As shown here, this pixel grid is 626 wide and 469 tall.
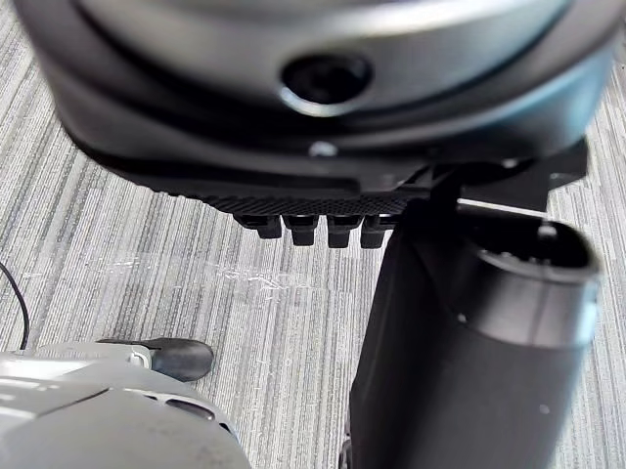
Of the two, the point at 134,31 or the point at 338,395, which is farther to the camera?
the point at 338,395

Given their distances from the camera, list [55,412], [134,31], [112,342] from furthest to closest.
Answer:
[112,342]
[55,412]
[134,31]

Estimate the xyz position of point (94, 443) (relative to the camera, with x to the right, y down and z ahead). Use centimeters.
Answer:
(-11.6, 9.6, 14.6)

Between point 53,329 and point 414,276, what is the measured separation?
2.324ft

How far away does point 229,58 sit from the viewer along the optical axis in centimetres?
4.2

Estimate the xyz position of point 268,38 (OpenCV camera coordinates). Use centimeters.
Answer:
(-0.8, -2.9, 4.0)

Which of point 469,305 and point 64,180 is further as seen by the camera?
point 64,180

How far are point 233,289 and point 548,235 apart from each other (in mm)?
576

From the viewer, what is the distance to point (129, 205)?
591mm

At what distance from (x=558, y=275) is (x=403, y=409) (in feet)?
0.109

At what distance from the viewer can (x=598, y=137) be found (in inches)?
34.73

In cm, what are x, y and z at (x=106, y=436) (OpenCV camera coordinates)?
(-11.6, 9.7, 15.4)

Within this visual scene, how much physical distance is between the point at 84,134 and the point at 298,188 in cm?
3.9

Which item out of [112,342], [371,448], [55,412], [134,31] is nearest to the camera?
[134,31]

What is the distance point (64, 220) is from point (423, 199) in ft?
2.414

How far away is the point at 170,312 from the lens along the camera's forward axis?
55.9 centimetres

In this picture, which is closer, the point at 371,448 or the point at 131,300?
the point at 371,448

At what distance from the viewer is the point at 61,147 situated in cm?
60.3

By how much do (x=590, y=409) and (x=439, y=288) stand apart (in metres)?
1.006

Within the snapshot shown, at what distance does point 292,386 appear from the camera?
1.848 feet

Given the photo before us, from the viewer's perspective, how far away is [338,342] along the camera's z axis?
0.595 meters

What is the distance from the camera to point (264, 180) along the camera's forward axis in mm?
63

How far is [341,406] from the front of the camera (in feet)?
1.898
